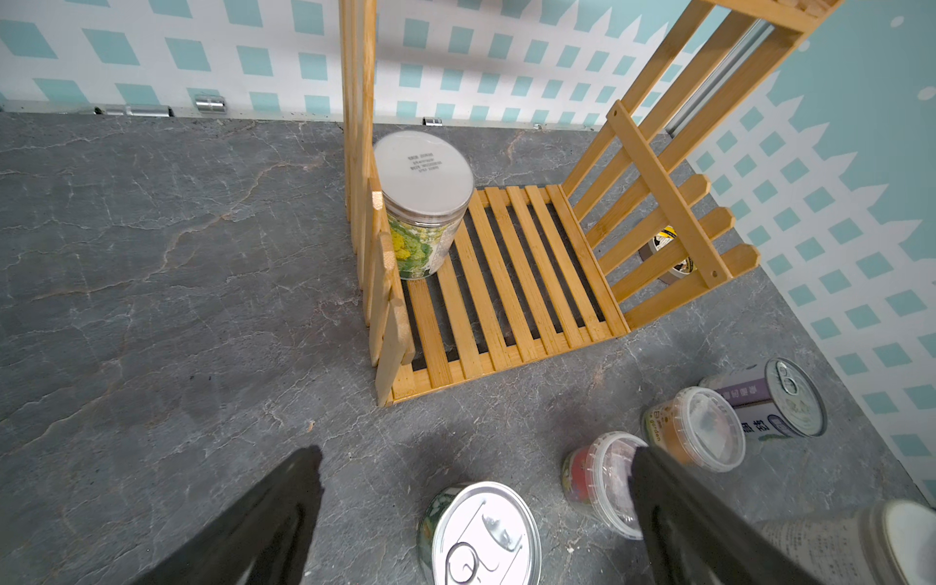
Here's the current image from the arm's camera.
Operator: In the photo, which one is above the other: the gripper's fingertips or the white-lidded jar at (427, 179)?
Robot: In the photo, the white-lidded jar at (427, 179) is above the gripper's fingertips.
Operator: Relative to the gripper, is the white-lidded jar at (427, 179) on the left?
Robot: yep
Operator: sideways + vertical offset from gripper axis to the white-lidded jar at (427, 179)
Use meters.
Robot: To line the gripper up with the white-lidded jar at (427, 179) in its own frame, it should move 0.036 meters left and 0.040 meters up.
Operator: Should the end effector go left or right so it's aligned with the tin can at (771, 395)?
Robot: To line up with the tin can at (771, 395), the gripper must shift right.
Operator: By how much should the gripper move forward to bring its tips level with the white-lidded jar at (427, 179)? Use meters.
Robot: To be level with the white-lidded jar at (427, 179), the gripper must still advance 0.204 meters.
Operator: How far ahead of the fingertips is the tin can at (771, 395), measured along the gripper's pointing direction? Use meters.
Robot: The approach depth from the fingertips to the tin can at (771, 395) is about 0.181 meters.
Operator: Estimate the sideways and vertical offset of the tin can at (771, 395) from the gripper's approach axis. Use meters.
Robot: To center the tin can at (771, 395) on the tool axis, the gripper moves 0.298 meters right and 0.152 meters down.
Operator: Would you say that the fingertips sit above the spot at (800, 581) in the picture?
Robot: Yep.
